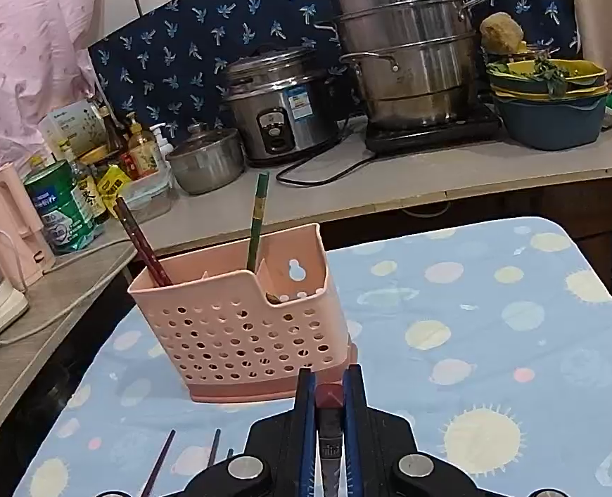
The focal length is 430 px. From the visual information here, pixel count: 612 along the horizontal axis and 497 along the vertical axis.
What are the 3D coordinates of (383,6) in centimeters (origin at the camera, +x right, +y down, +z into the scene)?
(13.7, -45.5, 71.8)

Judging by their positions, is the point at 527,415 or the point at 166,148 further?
the point at 166,148

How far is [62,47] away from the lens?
1.054 m

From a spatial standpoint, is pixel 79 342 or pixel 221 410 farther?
pixel 79 342

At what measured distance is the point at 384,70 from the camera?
78.3 cm

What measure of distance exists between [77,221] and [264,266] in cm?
72.6

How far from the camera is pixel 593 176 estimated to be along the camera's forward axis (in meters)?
0.587

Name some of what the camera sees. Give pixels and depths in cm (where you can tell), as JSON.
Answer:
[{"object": "chopstick", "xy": [330, 477]}, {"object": "brown stick", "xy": [141, 241], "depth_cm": 42.9}, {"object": "pink holder", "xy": [252, 323], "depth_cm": 37.7}]

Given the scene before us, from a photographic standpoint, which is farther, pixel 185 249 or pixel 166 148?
pixel 166 148

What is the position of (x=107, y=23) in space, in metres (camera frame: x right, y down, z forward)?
(-0.688, -0.777, 1.243)

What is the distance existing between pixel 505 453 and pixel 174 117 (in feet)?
4.364

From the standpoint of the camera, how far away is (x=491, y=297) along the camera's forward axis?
443 millimetres

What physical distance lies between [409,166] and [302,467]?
0.759m

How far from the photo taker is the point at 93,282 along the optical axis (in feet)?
2.205

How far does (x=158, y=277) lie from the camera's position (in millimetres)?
427

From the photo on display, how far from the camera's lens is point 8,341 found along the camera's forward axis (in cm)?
56.4

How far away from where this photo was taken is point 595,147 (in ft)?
2.171

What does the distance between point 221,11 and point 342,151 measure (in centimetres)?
57.1
